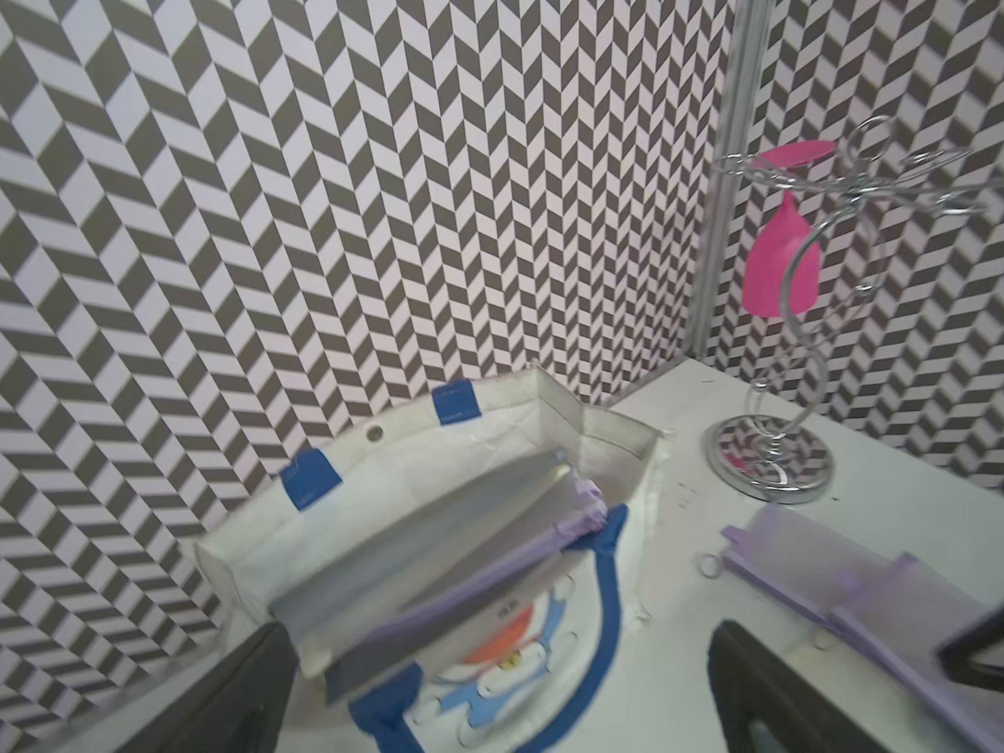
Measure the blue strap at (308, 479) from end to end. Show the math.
Real size ≈ 3.8 cm
Endpoints: (293, 459), (321, 496)
Apparent size = √((321 - 293)² + (496 - 459)²) = 46 px
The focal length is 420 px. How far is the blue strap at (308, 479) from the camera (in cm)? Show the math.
Depth = focal length · real size / apparent size = 420 · 3.8 / 46 = 34.7 cm
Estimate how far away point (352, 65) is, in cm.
35.1
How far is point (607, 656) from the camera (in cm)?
30.8
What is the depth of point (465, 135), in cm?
42.6
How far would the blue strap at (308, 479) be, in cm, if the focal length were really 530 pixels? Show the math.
Depth = focal length · real size / apparent size = 530 · 3.8 / 46 = 43.8 cm
